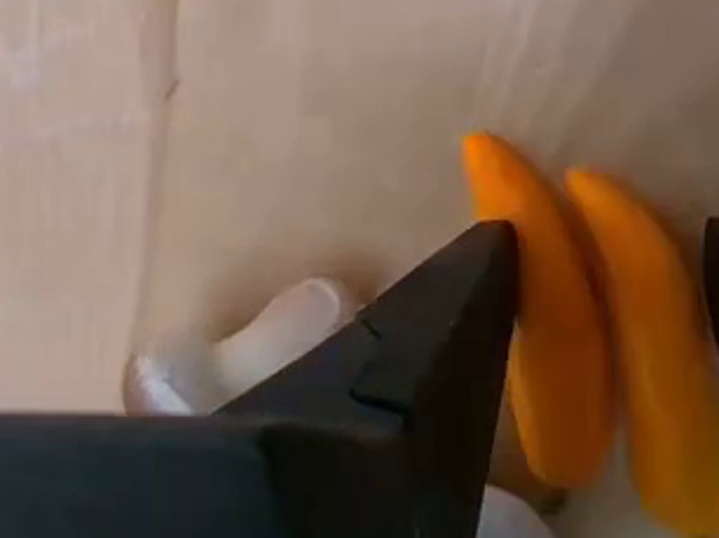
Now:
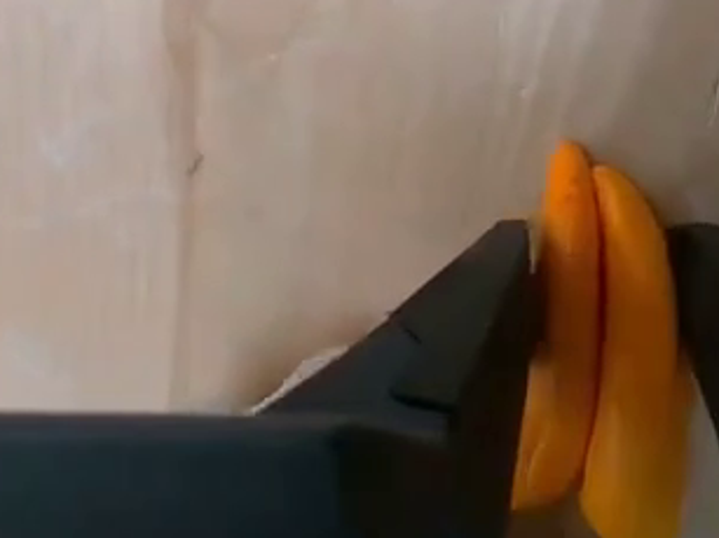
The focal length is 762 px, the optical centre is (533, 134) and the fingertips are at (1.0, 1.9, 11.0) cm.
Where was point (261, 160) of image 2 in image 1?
[244, 88]
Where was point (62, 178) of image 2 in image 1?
[26, 97]
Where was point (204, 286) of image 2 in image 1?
[176, 217]
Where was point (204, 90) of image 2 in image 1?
[185, 10]
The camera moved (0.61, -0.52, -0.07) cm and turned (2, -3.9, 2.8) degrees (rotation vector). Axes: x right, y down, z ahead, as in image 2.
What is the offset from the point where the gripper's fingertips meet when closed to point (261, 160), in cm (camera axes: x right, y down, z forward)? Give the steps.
Match in image 1: (244, 88)
Lens distortion: small
Corrected for the turn = (244, 88) rotated by (-2, 3.9, -2.8) degrees = (301, 128)
Parallax in x = 301 - 261 = 40 px
Pixels from centre = 301 - 533 = -232 px
Depth = (focal length × move right - pixels from centre × move ahead) / parallax = (762 × 0.61 - (-232) × (-0.07)) / 40 = (464.82 - 16.24) / 40 = 448.58 / 40 = 11.2 cm
Right of the camera = (x - centre x) × depth / focal length = (261 - 533) × 11.2 / 762 = -4.0 cm
Down from the camera = (y - centre y) × depth / focal length = (160 - 134) × 11.2 / 762 = 0.4 cm
Offset = (right, down, depth) - fingertips = (-4.0, 0.4, 11.2) - (1.0, 1.9, 11.0) = (-5.0, -1.5, 0.2) cm
Would the fingertips close on that exact spot? no
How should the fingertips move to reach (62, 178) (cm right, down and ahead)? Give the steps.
Match in image 1: (26, 97)
Lens distortion: small
Corrected for the turn = (26, 97) rotated by (-2, 3.9, -2.8) degrees = (97, 147)
Parallax in x = 97 - 62 = 35 px
Pixels from centre = 97 - 533 = -436 px
Depth = (focal length × move right - pixels from centre × move ahead) / parallax = (762 × 0.61 - (-436) × (-0.07)) / 35 = (464.82 - 30.52) / 35 = 434.3 / 35 = 12.4 cm
Right of the camera = (x - centre x) × depth / focal length = (62 - 533) × 12.4 / 762 = -7.7 cm
Down from the camera = (y - centre y) × depth / focal length = (178 - 134) × 12.4 / 762 = 0.7 cm
Offset = (right, down, depth) - fingertips = (-7.7, 0.7, 12.4) - (1.0, 1.9, 11.0) = (-8.7, -1.2, 1.4) cm
Would the fingertips close on that exact spot? no
